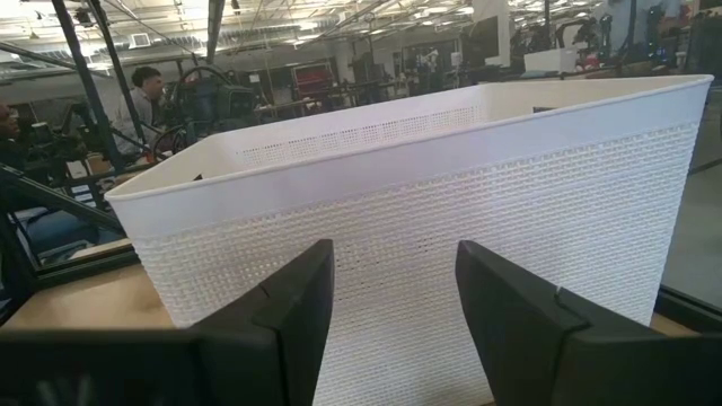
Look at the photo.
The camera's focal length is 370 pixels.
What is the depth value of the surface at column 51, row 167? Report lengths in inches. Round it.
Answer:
67
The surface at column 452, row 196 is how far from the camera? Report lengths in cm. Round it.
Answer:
20
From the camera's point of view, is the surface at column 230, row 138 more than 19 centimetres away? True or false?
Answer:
true
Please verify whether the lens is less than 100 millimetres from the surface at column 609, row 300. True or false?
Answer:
false
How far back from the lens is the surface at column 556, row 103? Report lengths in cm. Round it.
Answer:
37
